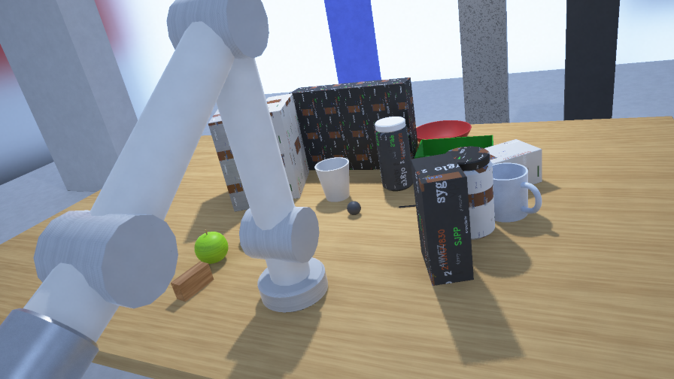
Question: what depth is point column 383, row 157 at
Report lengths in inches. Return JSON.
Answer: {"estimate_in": 38.2}

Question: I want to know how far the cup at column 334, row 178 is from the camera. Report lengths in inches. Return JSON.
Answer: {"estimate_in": 38.2}

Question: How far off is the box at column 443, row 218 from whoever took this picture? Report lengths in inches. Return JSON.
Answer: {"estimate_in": 25.1}

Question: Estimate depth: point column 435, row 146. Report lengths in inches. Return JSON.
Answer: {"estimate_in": 44.4}

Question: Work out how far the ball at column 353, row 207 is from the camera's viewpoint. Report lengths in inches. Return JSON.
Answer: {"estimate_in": 36.0}

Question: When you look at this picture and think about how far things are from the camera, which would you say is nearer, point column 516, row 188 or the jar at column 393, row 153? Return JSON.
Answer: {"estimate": "point column 516, row 188"}

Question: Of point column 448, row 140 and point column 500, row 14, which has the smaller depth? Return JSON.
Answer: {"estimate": "point column 448, row 140"}

